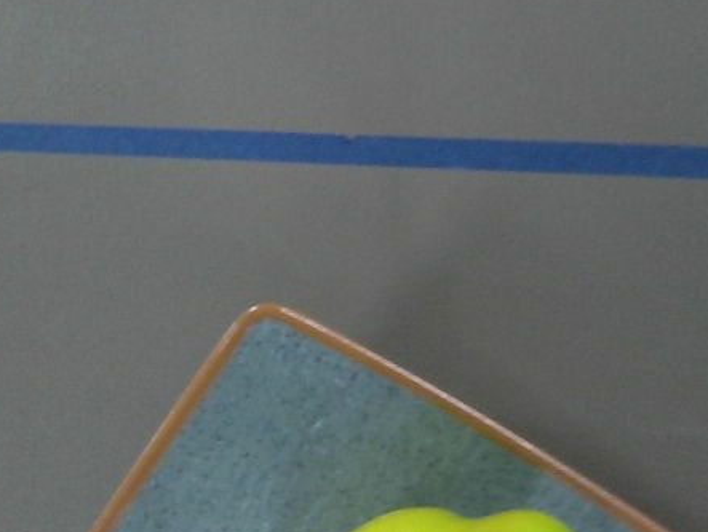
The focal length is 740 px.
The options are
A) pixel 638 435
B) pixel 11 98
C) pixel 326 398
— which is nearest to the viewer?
pixel 326 398

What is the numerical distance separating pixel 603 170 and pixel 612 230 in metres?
0.020

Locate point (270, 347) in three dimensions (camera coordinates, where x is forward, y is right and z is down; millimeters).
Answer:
(177, -20, 19)

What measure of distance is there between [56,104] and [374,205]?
118 millimetres

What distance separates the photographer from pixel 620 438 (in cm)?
22.4

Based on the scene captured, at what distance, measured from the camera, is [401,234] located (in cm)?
24.0

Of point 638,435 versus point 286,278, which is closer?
point 638,435

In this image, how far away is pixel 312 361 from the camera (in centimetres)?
17.7

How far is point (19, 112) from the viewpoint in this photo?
0.266 meters

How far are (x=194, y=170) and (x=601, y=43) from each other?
0.140 meters

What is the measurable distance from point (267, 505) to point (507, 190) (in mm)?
120

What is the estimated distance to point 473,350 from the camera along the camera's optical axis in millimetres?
233

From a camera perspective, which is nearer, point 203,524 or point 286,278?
point 203,524

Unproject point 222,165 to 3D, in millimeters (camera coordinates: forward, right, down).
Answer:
(252, -44, -34)

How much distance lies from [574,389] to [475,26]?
4.78 inches

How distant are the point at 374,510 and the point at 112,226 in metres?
0.134

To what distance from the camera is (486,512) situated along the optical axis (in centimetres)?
17.9

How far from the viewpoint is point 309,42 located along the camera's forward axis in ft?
0.823

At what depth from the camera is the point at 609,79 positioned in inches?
9.20

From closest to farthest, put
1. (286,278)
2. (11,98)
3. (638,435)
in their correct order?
(638,435), (286,278), (11,98)

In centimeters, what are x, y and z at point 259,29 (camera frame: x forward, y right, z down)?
(25.4, -3.2, -8.1)

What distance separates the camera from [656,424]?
0.730 feet

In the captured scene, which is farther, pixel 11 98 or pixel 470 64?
pixel 11 98
